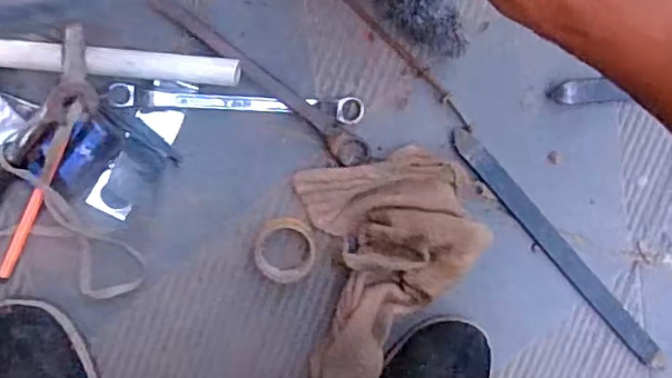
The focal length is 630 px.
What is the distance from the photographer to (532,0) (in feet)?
0.934

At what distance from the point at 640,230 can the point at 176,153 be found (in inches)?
16.23

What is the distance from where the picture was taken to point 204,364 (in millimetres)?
533

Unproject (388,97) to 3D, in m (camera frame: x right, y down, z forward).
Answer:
(0.044, -0.076, 0.519)

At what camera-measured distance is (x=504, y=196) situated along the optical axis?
53.9cm

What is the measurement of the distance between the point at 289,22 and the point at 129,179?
6.98 inches

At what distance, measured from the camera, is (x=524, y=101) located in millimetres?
536

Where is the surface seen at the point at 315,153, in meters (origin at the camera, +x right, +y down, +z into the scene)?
(-0.017, -0.029, 0.517)

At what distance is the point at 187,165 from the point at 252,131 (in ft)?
0.191

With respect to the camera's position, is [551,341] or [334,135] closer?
[334,135]

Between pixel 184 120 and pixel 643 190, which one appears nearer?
pixel 184 120

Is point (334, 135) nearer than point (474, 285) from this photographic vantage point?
Yes

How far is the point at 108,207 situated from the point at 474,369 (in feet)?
1.068

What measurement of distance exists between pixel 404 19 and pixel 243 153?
0.166 metres

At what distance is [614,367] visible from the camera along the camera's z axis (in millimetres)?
575

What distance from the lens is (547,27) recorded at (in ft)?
0.942

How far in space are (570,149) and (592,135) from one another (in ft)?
0.070

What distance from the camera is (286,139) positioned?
51.4 centimetres

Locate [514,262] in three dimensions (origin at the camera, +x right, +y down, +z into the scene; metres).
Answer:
(0.157, 0.065, 0.555)

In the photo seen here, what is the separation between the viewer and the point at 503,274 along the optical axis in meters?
0.555

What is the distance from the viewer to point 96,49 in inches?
17.67
